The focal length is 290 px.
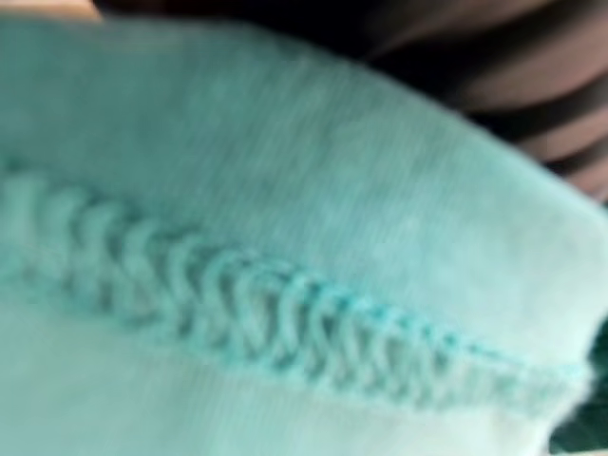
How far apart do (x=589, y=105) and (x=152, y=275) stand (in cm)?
9.7

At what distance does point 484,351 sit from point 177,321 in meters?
0.06

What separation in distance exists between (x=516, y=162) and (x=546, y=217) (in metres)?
0.01

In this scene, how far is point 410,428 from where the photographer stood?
5.9 cm

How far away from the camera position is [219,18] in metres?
0.06

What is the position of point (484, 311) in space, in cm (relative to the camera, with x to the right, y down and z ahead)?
(3.7, 1.6, 6.2)

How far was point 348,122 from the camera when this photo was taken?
53 millimetres

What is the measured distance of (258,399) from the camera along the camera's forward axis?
52mm

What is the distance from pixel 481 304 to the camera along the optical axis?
0.06 metres

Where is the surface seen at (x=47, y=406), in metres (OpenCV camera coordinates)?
(-0.044, 0.028, 0.047)

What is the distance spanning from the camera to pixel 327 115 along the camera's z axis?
0.05m

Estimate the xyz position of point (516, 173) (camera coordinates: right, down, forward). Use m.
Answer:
(0.043, -0.013, 0.060)

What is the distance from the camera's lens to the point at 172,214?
0.05m

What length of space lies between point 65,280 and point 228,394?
3.3 cm

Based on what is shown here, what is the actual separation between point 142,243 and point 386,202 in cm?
4.4

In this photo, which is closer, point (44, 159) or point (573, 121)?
point (44, 159)

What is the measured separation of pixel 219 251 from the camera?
0.164 feet

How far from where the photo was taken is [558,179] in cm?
7.9

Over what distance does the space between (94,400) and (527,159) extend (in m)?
0.11
